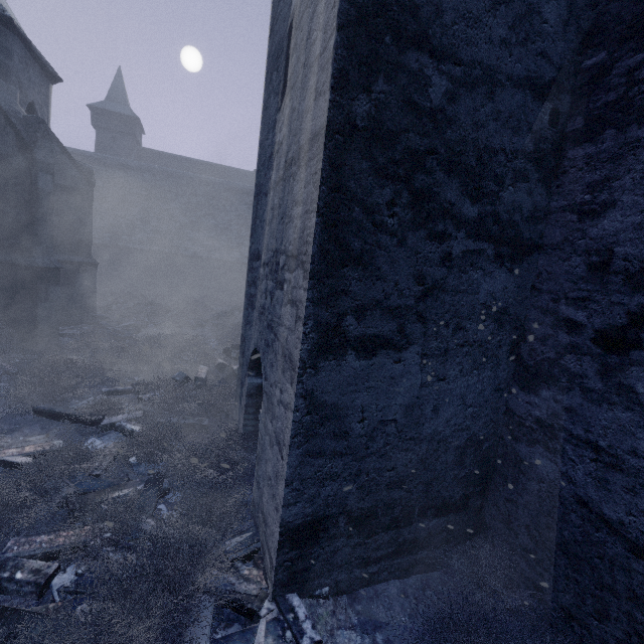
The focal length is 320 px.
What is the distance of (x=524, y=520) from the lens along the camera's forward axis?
3262 millimetres

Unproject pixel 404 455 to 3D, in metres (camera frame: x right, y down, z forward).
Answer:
(0.80, 1.29, 3.12)

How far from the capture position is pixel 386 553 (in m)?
3.27

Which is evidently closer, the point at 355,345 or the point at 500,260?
the point at 355,345

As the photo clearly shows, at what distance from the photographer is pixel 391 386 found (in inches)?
115

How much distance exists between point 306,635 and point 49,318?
8.92 meters

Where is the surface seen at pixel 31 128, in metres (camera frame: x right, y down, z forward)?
(-6.45, -4.30, 7.16)

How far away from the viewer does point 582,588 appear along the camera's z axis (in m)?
2.76

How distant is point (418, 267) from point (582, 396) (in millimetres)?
1859

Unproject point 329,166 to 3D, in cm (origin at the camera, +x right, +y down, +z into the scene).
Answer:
(6, -115, 238)

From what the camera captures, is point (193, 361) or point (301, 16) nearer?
point (301, 16)

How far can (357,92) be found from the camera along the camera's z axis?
2355mm

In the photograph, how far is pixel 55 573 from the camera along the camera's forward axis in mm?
2898

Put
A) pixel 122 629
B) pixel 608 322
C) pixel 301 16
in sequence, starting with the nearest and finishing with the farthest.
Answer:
pixel 122 629
pixel 608 322
pixel 301 16

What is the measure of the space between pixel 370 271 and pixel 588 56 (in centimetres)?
293

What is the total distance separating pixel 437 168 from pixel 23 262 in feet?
29.8

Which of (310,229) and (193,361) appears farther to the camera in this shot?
(193,361)

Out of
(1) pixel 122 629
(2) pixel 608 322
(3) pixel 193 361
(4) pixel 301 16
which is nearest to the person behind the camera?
(1) pixel 122 629

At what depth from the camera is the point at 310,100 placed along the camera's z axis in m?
2.73

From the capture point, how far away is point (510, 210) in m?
3.06

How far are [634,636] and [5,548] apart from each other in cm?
533

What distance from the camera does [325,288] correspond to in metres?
2.54

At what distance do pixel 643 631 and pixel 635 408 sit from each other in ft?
5.31
